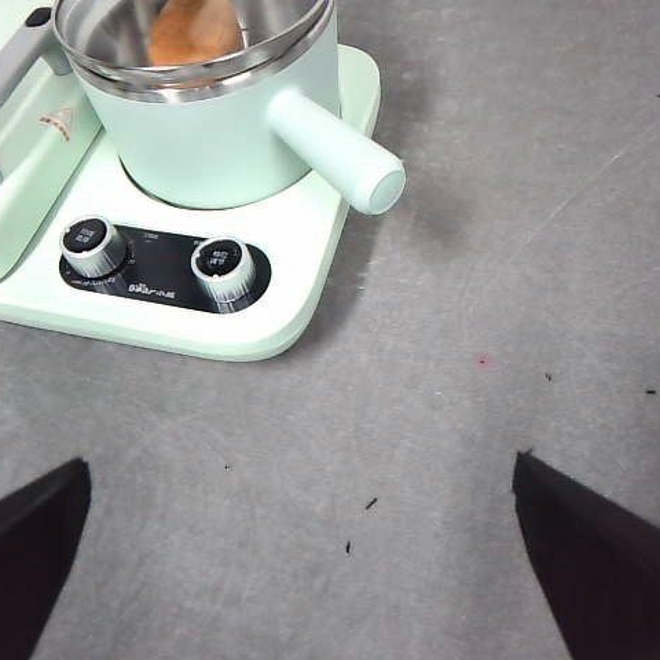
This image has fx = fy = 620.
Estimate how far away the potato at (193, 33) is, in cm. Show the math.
Physical size ≈ 5.3 cm
Edge pixels: (149, 33), (241, 33)
Apparent size = 241 - 149 = 92 px
Distance from the camera = focal length · physical size / apparent size = 620 · 5.3 / 92 = 35.7 cm
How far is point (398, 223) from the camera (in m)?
0.43
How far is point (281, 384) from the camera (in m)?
0.38
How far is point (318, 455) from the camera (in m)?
0.35
